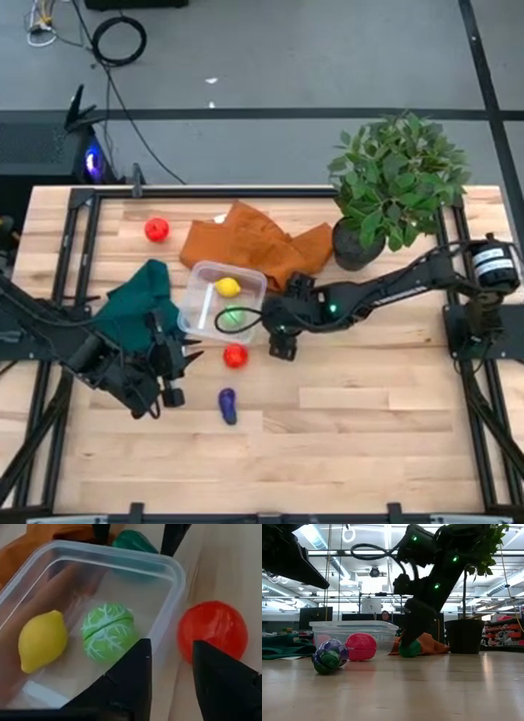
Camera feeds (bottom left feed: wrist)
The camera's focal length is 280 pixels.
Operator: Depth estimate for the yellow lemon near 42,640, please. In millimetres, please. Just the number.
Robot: 257
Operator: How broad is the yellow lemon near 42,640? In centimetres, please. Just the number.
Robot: 4.5
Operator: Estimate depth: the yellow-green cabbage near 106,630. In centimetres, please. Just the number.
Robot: 23.1
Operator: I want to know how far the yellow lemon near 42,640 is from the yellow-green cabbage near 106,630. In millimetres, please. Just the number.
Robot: 69
